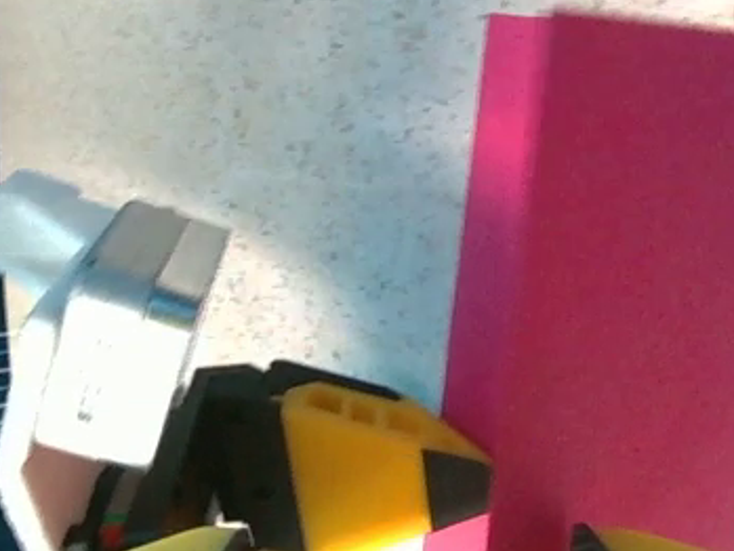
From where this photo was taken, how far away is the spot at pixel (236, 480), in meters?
0.227 m
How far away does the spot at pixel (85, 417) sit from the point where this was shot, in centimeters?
16.0 cm
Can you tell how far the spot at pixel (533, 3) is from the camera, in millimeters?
197 mm
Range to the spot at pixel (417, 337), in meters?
0.253 m
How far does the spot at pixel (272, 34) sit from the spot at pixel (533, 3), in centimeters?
13.2 cm
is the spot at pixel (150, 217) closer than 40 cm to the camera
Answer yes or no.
yes
